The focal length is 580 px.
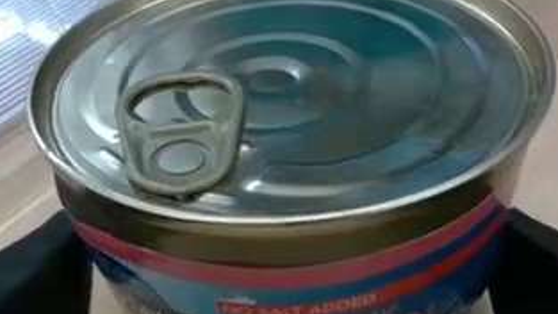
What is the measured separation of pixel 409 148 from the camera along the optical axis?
0.284ft

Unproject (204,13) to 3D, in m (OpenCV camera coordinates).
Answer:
(-0.015, -0.029, 0.113)

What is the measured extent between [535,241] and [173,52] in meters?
0.068

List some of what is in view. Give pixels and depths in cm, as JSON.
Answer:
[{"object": "salmon can", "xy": [295, 148], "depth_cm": 8.8}]

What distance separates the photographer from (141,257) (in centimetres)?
8.0

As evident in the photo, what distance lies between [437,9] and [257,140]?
44mm

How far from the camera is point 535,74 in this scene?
9.4cm

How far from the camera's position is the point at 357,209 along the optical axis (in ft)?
0.238

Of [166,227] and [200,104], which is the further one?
[200,104]

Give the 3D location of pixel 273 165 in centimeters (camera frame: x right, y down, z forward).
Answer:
(-0.1, 0.1, 8.6)

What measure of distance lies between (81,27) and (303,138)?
48mm

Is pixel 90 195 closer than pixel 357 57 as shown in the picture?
Yes

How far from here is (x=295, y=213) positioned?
72mm

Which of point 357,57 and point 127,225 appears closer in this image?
point 127,225

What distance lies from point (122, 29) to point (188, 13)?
0.014m

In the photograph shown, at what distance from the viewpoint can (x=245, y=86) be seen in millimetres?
99

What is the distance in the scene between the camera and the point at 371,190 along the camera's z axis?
8.1cm

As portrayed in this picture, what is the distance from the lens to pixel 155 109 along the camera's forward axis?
9.4cm
